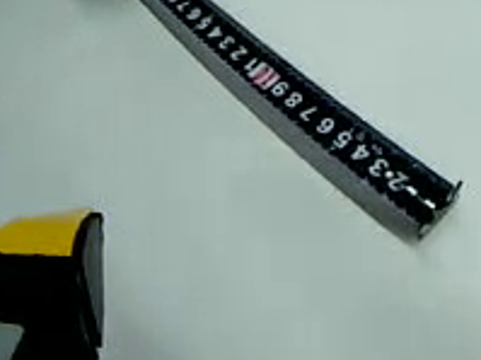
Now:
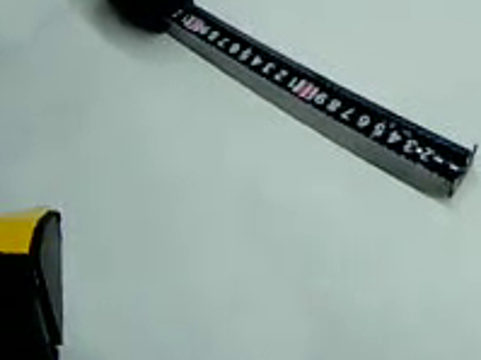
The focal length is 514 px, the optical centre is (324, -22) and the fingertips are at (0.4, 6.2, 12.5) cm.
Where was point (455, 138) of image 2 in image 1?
[434, 169]
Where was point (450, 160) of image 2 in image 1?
[426, 194]
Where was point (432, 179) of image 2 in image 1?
[400, 216]
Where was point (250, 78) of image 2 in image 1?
[204, 52]
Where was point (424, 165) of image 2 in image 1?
[391, 196]
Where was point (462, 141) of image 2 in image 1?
[443, 175]
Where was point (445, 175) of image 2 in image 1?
[418, 213]
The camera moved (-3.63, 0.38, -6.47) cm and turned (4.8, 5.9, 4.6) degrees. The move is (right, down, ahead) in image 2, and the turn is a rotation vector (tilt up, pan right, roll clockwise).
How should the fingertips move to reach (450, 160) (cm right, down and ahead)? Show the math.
Match in image 1: (426, 194)
Lens distortion: large, but it has little effect on this depth
Corrected for the turn = (426, 194) rotated by (-4.8, -5.9, -4.6) degrees = (394, 235)
Shift in y = 235 − 160 = 75 px
Pixels from centre = 235 − (-22) = 257 px
Depth = (focal length × move down − pixels from centre × move ahead) / shift = (514 × 0.38 − 257 × (-6.47)) / 75 = (195.32 − (-1662.79)) / 75 = 1858.11 / 75 = 24.8 cm
Right of the camera ≈ 6.5 cm
Down from the camera ≈ 9.4 cm
From the fingertips = (right, down, depth) − fingertips = (6.5, 9.4, 24.8) − (0.4, 6.2, 12.5) = (6.1, 3.2, 12.3) cm
Between the fingers? no
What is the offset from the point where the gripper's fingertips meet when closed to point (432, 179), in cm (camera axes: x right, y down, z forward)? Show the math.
Match in image 1: (400, 216)
Lens distortion: large, but it has little effect on this depth
Corrected for the turn = (400, 216) rotated by (-4.8, -5.9, -4.6) degrees = (370, 262)
Shift in y = 262 − 179 = 83 px
Pixels from centre = 262 − (-22) = 284 px
Depth = (focal length × move down − pixels from centre × move ahead) / shift = (514 × 0.38 − 284 × (-6.47)) / 83 = (195.32 − (-1837.48)) / 83 = 2032.8 / 83 = 24.5 cm
Right of the camera ≈ 5.5 cm
Down from the camera ≈ 10.3 cm
From the fingertips = (right, down, depth) − fingertips = (5.5, 10.3, 24.5) − (0.4, 6.2, 12.5) = (5.1, 4.1, 12.0) cm
Between the fingers? no
